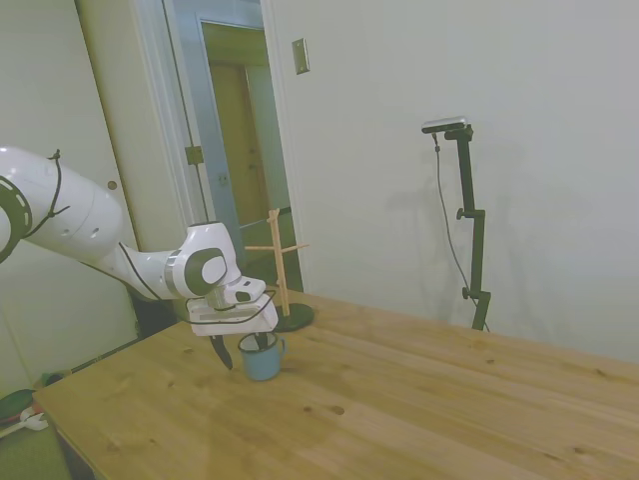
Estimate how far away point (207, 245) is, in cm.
76.3
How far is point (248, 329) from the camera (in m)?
0.85
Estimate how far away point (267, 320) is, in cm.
82.7
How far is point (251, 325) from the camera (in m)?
0.84
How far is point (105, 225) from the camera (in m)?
0.54
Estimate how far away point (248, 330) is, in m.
0.85
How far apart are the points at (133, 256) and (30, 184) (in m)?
0.29
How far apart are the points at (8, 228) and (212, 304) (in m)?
0.46
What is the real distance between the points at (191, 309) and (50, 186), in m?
0.45
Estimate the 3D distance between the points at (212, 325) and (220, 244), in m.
0.20
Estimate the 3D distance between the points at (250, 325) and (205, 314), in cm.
10.8
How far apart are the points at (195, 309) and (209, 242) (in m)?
0.19
